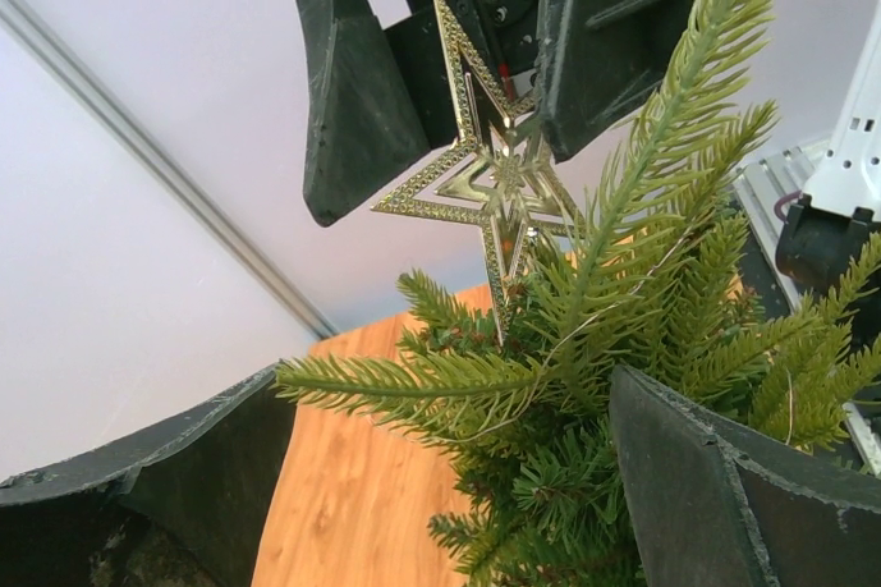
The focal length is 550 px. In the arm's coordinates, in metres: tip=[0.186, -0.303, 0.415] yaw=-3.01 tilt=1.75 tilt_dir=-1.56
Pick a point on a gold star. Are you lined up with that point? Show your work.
Gold star: at (500, 147)
Where the gripper would land if lowered straight down: below the image
Offset right in the image ≈ 0.036 m
Offset up in the image ≈ 0.043 m
Image right, in the arm's axes = (cos(yaw), sin(yaw)) = (cos(-3.01), sin(-3.01)) = (-0.991, -0.131)
Image up, in the arm's axes = (-sin(yaw), cos(yaw)) = (0.131, -0.991)
Move = offset right × image right + offset up × image up = 0.036 × (-0.991, -0.131) + 0.043 × (0.131, -0.991) = (-0.030, -0.047) m
New position = tip + move = (0.186, -0.303) + (-0.030, -0.047) = (0.156, -0.350) m
Length of the move = √((-0.030)² + (-0.047)²) = 0.056 m
Lined up (within 0.02 m)? 0.056 ≥ 0.02, so no
